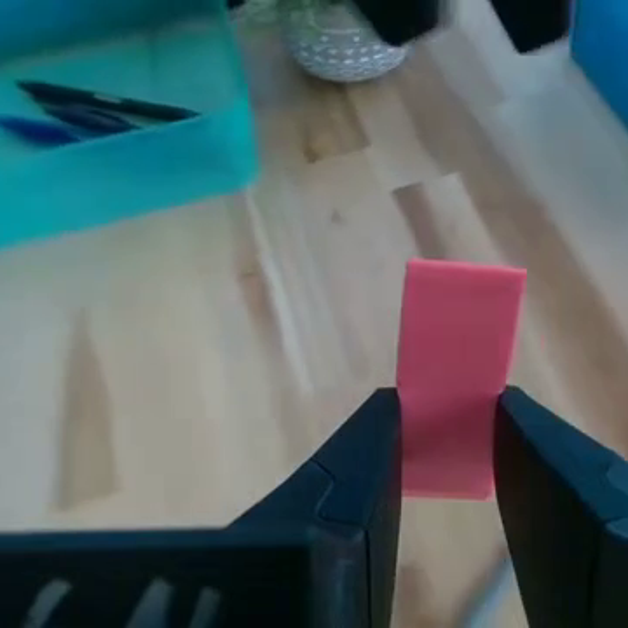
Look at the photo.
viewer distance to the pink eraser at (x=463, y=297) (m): 0.094
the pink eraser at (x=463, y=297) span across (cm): 1.9
